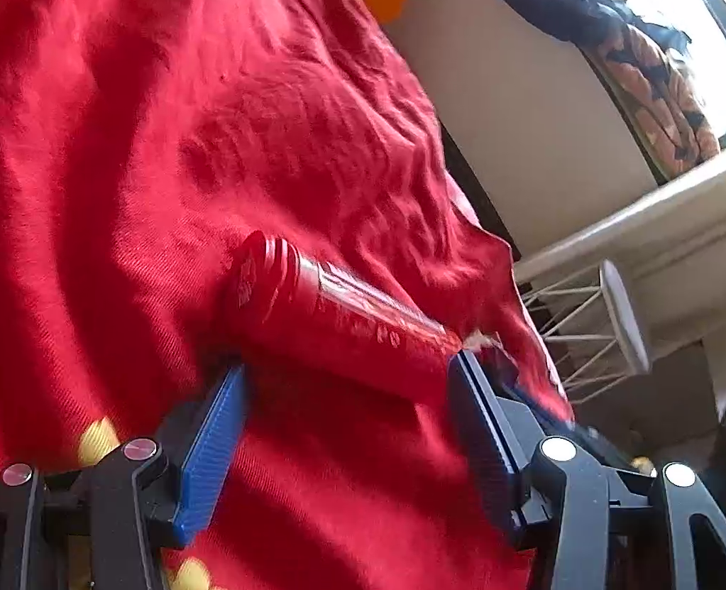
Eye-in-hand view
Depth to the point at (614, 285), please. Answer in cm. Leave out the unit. 98.3
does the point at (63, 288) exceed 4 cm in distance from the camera yes
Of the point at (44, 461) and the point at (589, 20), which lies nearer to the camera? point at (44, 461)
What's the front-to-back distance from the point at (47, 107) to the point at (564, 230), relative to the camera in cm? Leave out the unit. 125.4
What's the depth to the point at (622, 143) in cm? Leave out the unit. 112.2
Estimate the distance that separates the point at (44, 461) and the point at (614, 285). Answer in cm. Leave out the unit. 115.6
